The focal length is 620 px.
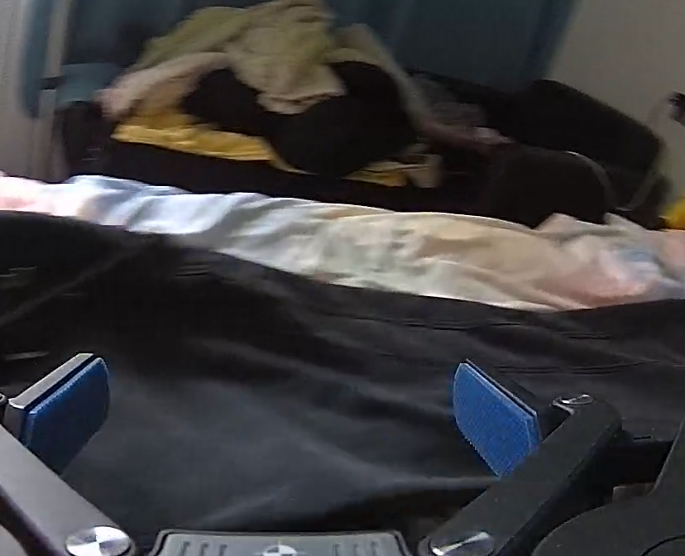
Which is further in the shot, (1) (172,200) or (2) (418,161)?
(2) (418,161)

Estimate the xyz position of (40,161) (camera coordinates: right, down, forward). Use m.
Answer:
(-0.658, -0.247, 1.233)

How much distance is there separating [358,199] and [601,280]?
0.66 m

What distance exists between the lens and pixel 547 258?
2.547ft

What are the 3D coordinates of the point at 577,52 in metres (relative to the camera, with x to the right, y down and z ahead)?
(0.847, -0.771, 1.988)

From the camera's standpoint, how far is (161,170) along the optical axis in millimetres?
1149

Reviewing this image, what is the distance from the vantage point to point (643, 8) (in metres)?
1.72

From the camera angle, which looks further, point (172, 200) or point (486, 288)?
point (486, 288)

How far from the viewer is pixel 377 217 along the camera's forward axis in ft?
2.48

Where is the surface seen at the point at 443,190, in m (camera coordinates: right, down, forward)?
(0.242, -0.206, 1.470)

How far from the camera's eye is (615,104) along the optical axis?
6.097 feet

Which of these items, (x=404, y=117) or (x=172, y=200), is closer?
(x=172, y=200)

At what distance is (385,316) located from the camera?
1.894 ft

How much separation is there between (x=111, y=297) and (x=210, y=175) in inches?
31.58

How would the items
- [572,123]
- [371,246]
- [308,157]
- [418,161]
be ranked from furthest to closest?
[572,123] > [418,161] > [308,157] > [371,246]

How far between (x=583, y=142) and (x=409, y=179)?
2.428 feet

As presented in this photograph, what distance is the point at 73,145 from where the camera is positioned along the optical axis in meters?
1.18

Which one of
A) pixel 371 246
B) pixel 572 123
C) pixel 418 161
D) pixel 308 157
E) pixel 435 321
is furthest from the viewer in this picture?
pixel 572 123

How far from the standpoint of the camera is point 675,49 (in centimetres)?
162.9

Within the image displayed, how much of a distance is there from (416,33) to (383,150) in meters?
0.62

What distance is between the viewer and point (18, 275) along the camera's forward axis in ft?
1.26

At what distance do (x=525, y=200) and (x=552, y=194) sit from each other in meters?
0.08

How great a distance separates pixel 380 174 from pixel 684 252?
0.69m
